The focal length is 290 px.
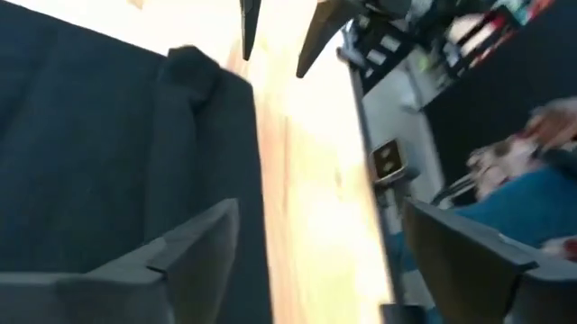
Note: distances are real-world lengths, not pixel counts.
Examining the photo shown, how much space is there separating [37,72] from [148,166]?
10.8 centimetres

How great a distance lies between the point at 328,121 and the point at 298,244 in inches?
6.96

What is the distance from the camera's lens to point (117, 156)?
0.212 m

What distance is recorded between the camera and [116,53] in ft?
0.853

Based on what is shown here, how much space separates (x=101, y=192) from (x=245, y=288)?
123 mm

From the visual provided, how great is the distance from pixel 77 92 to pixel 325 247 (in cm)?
24.7

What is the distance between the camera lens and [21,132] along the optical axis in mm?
191

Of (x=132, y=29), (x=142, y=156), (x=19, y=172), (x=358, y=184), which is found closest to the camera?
(x=19, y=172)

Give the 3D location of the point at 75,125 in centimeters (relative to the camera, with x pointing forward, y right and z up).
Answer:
(21.1, -15.8, 2.9)

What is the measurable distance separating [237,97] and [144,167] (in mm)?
130

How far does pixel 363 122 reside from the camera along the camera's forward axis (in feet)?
1.395

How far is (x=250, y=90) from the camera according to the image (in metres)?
0.330

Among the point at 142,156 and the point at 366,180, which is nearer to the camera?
the point at 142,156

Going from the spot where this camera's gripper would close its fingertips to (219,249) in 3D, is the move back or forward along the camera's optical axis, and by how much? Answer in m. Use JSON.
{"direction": "back", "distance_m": 0.023}

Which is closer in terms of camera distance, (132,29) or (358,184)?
(132,29)

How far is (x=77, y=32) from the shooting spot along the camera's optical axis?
0.822 feet

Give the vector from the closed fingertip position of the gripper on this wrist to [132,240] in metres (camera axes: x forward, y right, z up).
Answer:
(0.086, -0.117, -0.032)

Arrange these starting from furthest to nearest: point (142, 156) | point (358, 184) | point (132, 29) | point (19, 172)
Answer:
point (358, 184)
point (132, 29)
point (142, 156)
point (19, 172)

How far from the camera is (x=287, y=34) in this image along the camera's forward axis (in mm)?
439

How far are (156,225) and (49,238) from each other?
5.9 centimetres

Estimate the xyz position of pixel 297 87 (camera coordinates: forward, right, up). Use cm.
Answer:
(38.3, 0.9, 10.2)

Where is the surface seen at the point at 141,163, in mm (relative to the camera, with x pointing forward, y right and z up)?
(220, -113, 1)

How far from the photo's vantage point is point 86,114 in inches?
8.63

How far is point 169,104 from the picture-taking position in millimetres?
261

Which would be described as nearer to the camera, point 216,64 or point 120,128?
point 120,128

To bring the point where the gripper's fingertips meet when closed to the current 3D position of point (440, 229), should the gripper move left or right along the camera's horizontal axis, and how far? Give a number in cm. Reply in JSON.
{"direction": "right", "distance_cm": 3.2}

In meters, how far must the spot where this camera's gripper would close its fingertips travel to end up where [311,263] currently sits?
0.169
